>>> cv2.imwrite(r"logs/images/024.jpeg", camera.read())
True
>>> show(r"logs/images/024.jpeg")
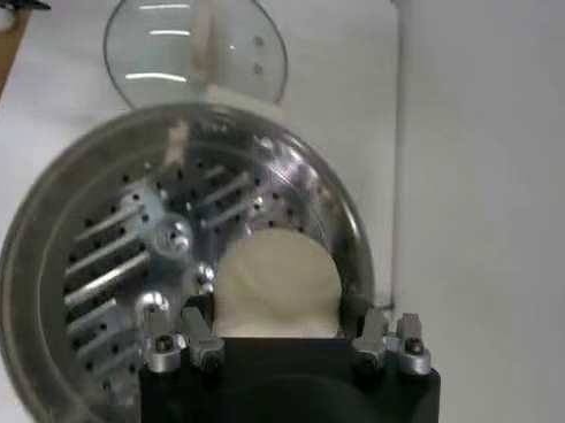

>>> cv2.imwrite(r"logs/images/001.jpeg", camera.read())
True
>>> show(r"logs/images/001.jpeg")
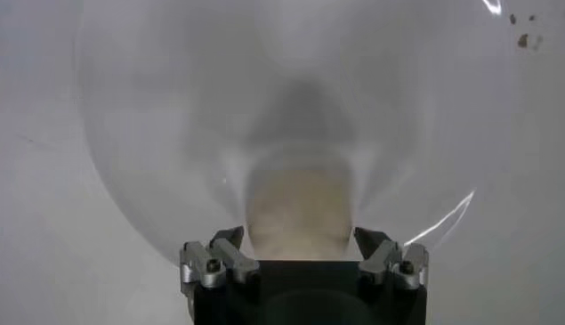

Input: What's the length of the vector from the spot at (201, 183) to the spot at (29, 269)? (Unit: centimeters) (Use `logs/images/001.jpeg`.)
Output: 16.5
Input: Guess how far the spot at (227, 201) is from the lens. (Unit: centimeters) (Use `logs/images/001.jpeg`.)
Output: 24.2
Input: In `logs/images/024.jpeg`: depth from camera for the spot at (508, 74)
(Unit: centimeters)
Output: 46.0
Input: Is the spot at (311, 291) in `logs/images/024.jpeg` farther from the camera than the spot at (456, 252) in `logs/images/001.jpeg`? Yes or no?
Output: No
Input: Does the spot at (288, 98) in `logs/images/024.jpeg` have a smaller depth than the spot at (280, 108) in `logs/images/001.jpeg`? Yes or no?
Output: No
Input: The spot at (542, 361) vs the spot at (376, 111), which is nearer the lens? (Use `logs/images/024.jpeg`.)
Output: spot at (542, 361)
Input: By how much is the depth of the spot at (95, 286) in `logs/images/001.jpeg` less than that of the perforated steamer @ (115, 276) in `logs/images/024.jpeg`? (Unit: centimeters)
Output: 9.2
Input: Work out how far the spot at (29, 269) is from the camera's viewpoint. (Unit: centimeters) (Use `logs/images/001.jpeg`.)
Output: 24.6
